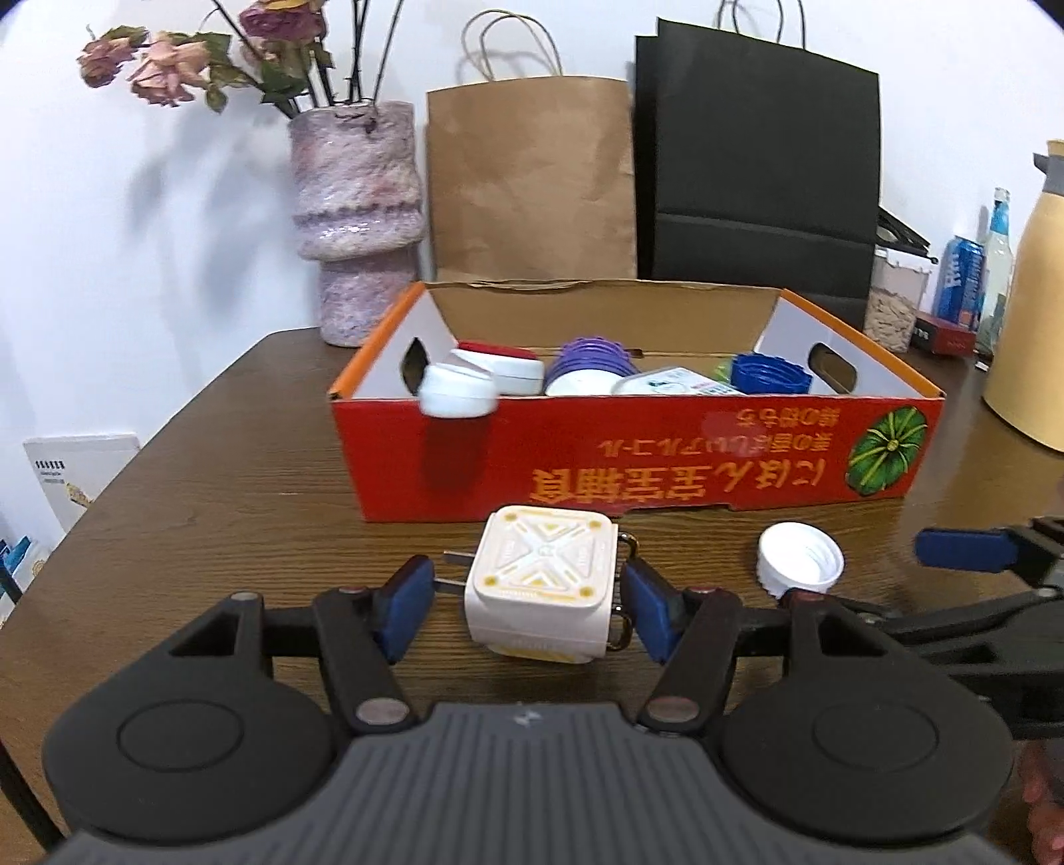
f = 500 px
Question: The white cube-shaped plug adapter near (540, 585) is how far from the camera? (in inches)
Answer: 5.3 inches

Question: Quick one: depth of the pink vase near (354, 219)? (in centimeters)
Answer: 39.4 centimeters

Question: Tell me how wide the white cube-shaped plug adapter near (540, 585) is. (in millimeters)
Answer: 41 millimeters

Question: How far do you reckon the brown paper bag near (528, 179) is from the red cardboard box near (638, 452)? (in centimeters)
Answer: 33.9 centimeters

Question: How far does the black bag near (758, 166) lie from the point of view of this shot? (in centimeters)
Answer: 38.0 centimeters

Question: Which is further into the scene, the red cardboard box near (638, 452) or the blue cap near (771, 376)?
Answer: the blue cap

